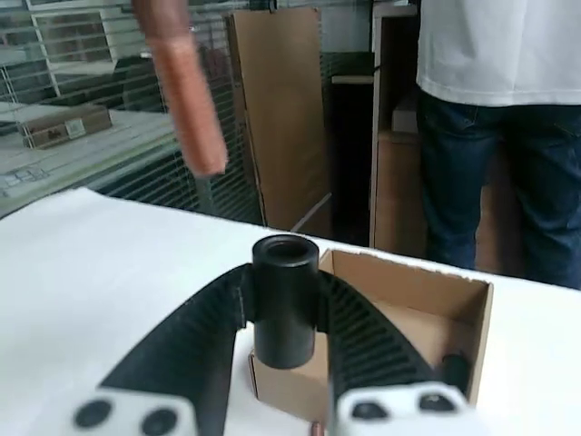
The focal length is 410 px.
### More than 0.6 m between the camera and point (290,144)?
Yes.

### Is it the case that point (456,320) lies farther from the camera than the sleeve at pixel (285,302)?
Yes.

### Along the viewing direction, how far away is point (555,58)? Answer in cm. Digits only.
80

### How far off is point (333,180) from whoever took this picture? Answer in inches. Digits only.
77

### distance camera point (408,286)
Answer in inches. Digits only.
16

